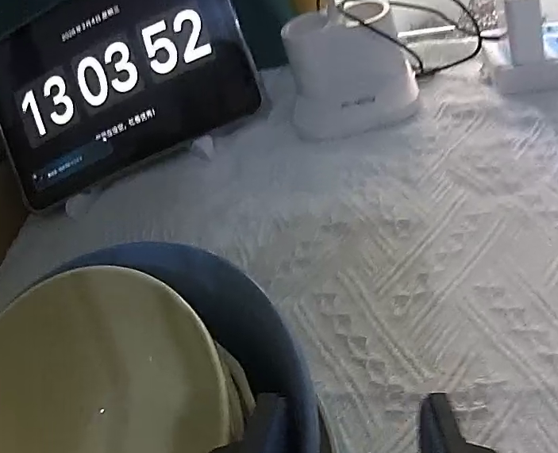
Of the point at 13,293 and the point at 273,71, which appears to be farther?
the point at 273,71

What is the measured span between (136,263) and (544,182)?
0.237 m

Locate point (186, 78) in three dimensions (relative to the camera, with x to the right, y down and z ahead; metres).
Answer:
(-0.081, -0.127, 0.404)

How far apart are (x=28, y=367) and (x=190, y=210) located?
22.0 cm

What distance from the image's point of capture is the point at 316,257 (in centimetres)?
29.2

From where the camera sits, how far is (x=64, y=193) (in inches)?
16.89

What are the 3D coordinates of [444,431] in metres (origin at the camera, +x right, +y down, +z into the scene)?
(0.034, 0.043, 0.091)

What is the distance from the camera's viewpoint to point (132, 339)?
15.5 centimetres

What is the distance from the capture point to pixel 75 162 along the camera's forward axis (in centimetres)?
42.3

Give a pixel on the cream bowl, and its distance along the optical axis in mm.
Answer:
[89, 417], 161 mm

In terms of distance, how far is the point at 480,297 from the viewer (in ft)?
0.764

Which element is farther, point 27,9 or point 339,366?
point 27,9

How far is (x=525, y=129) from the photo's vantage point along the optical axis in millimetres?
306

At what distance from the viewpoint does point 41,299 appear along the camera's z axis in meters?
0.164

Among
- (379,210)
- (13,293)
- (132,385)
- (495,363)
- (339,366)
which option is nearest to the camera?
(132,385)

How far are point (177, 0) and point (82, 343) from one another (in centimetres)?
32.7

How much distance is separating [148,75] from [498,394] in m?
0.364

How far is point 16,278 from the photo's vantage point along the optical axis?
404 millimetres
